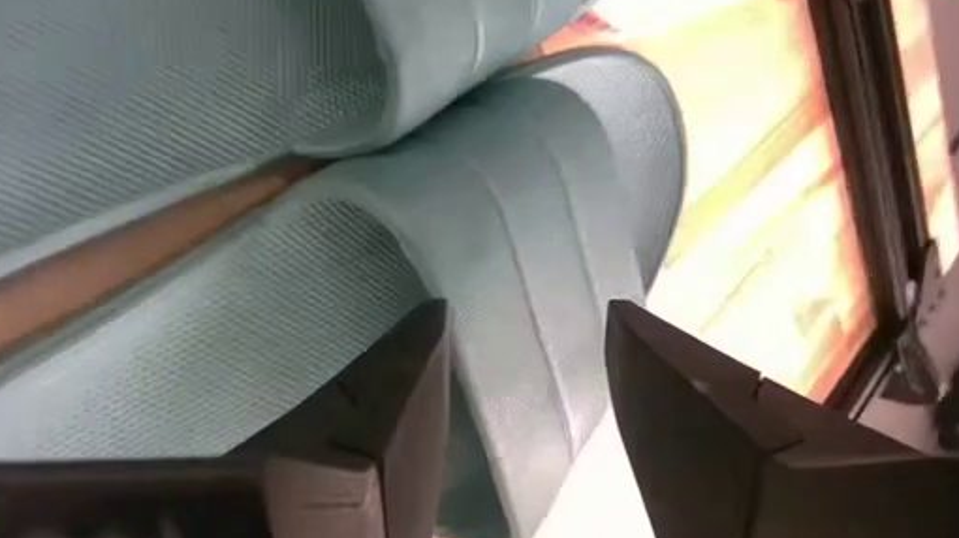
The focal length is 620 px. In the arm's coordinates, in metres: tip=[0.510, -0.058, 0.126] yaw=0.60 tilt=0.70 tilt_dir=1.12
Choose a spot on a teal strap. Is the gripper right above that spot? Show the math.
Teal strap: pixel (525, 205)
Going straight down, the gripper lands at: (478, 308)
Gap right in the image ~ 0.016 m
Gap up in the image ~ 0.021 m
Image right, in the arm's axes = (cos(yaw), sin(yaw)) = (cos(0.60), sin(0.60)) = (0.825, 0.565)
Image up, in the arm's axes = (-sin(yaw), cos(yaw)) = (-0.565, 0.825)
Move = gap right * image right + gap up * image up = 0.016 * (0.825, 0.565) + 0.021 * (-0.565, 0.825) = (0.001, 0.026) m
Goal = tip + move = (0.510, -0.058) + (0.001, 0.026) = (0.511, -0.032) m
Length of the move = sqrt(0.001**2 + 0.026**2) = 0.026 m
Lined up (within 0.02 m)? 0.026 >= 0.02, so no
